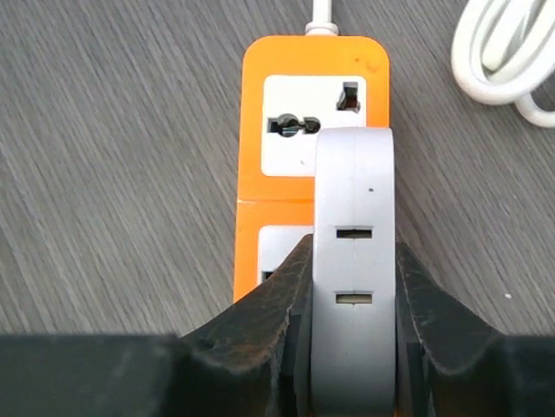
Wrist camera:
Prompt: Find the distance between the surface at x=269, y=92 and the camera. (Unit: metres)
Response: I'd estimate 0.170 m.

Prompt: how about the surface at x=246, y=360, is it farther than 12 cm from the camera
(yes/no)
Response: No.

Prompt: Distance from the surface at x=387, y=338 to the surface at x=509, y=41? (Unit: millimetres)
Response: It's about 116 mm.

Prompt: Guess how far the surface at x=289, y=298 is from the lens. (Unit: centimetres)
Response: Roughly 10.0 cm from the viewpoint.

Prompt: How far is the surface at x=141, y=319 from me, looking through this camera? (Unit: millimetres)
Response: That's 205 mm.

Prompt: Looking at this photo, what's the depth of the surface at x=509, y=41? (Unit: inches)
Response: The camera is 6.4 in from the surface at x=509, y=41.

